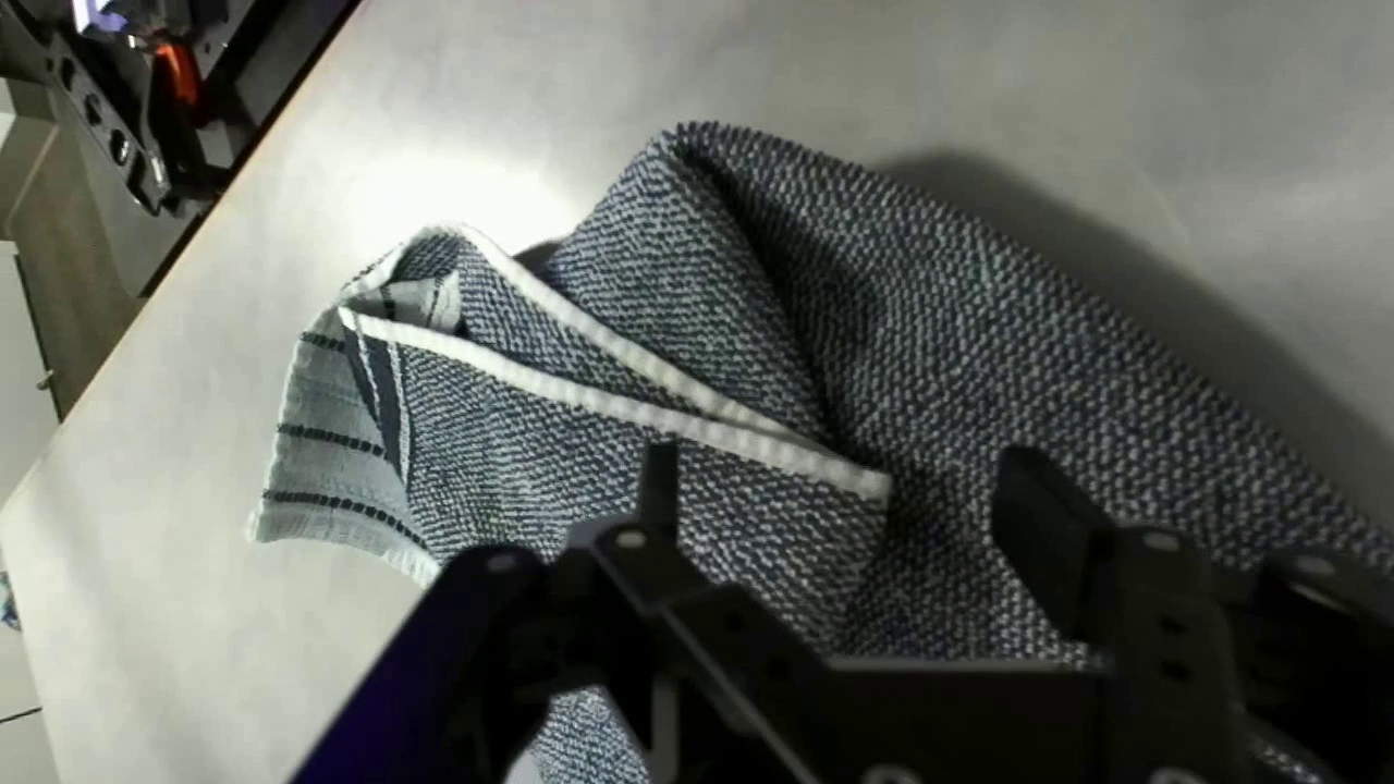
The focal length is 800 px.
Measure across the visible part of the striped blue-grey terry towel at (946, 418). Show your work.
Real span ≈ 32.2 cm
Edges: (326, 312), (1329, 484)
Span in the image = sqrt((1329 - 326)^2 + (484 - 312)^2) = 1018 px
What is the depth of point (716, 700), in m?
0.087
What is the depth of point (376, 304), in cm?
32.1
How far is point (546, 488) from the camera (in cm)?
25.7
